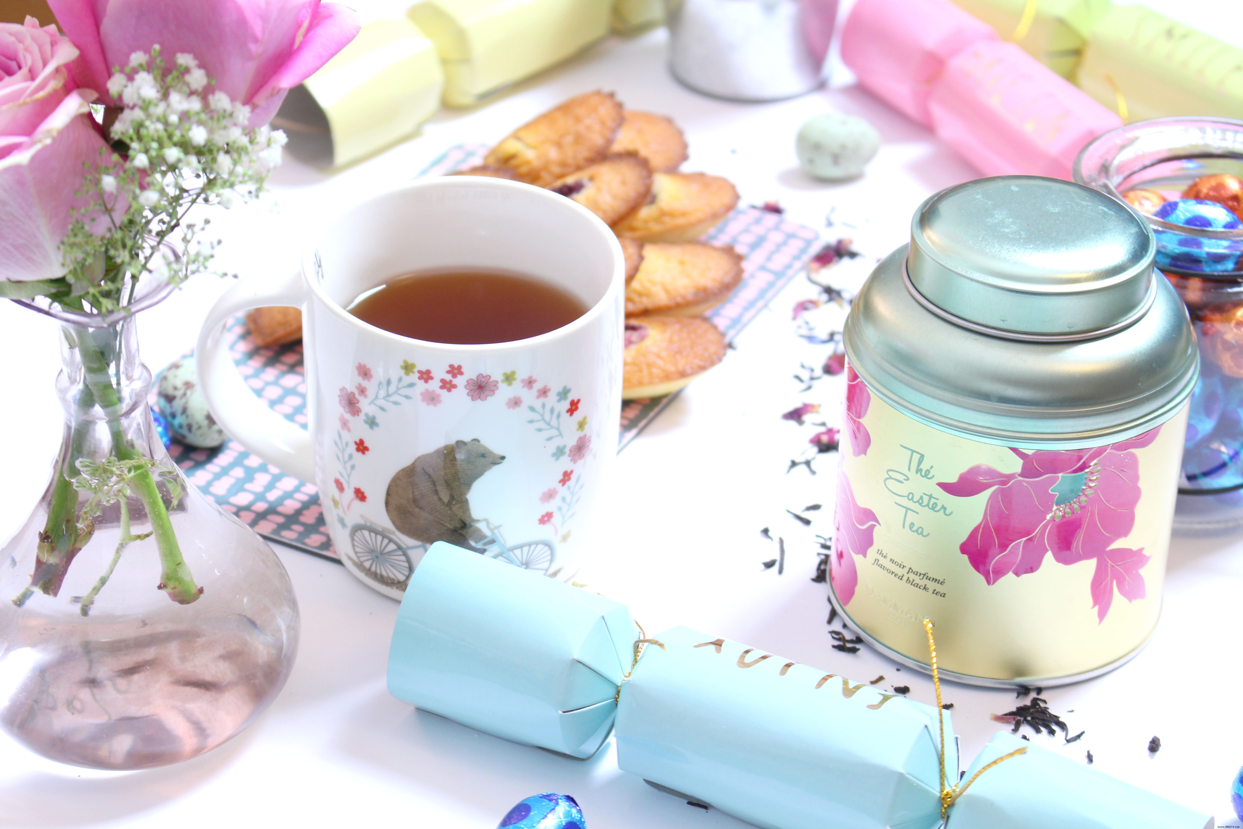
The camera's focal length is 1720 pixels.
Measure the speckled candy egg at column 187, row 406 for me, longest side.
0.026m
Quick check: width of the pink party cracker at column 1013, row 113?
0.045m
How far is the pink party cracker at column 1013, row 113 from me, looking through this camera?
0.632m
